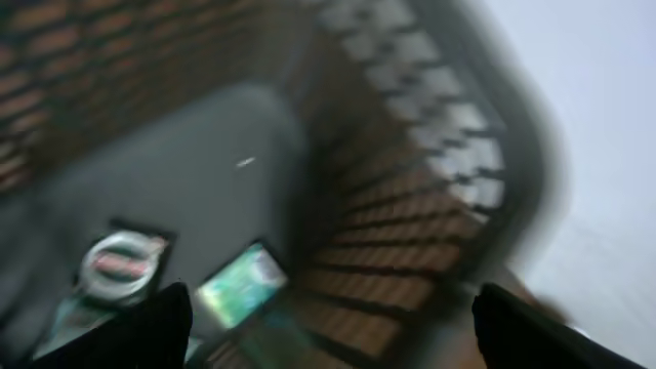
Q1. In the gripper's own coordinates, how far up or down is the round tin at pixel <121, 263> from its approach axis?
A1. 0.142 m down.

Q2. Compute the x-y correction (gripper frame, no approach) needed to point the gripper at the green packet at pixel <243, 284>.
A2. 0.097 m to the left and 0.190 m down.

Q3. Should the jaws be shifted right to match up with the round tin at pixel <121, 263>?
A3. No.

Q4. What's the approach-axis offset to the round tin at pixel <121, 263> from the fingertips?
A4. 0.188 m.

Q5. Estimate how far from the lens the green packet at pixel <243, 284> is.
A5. 0.371 m.

